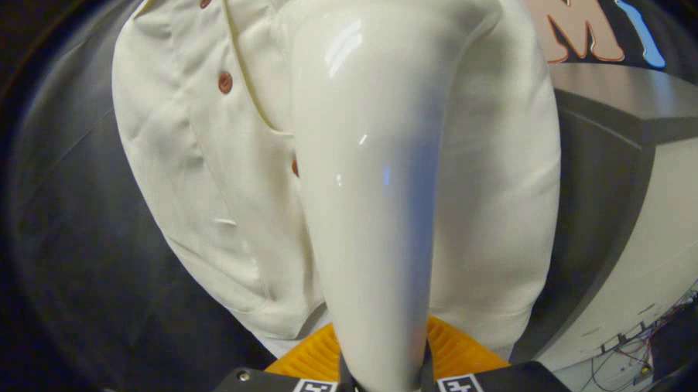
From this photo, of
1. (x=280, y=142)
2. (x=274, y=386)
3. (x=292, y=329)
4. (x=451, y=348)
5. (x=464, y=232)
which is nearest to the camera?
(x=274, y=386)

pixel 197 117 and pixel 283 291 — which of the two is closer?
pixel 197 117

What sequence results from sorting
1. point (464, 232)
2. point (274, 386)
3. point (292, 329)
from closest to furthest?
point (274, 386)
point (464, 232)
point (292, 329)

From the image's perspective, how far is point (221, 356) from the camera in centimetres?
35.6

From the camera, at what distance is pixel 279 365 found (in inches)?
3.25

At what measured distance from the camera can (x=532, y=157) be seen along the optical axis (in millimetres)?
90

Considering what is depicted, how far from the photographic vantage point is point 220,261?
21.5cm

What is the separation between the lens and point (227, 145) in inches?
5.78

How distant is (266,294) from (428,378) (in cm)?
17.7

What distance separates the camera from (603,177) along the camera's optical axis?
7.9 cm

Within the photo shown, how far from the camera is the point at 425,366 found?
76mm

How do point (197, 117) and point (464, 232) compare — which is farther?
point (197, 117)

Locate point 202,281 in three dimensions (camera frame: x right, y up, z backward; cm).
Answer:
(-17.4, -10.6, -24.2)

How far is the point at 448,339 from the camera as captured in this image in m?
0.093

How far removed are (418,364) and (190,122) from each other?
0.686 ft

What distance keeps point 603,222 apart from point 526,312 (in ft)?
0.295

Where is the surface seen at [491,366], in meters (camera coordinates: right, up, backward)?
(0.053, -0.077, -0.065)

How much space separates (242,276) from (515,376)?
22.3 cm

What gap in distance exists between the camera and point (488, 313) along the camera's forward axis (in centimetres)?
13.3

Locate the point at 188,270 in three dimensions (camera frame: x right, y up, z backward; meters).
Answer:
(-0.192, -0.092, -0.242)

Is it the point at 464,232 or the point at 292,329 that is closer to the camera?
the point at 464,232

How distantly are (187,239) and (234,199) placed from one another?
0.111 meters

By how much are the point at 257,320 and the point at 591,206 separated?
31.9cm
